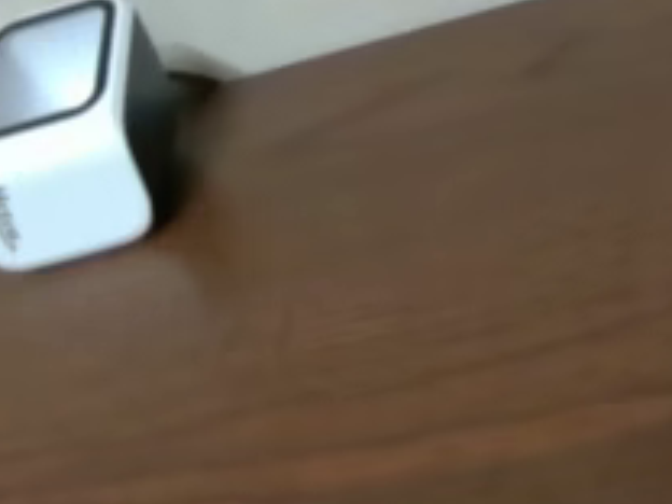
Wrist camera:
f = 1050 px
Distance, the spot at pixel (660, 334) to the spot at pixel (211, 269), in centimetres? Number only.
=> 21.0
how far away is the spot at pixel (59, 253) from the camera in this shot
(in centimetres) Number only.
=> 52.0
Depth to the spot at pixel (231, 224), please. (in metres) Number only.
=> 0.499
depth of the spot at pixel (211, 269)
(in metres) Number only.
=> 0.473
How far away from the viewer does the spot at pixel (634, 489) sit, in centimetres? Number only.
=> 29.5
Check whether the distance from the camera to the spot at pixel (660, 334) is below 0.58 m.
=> yes
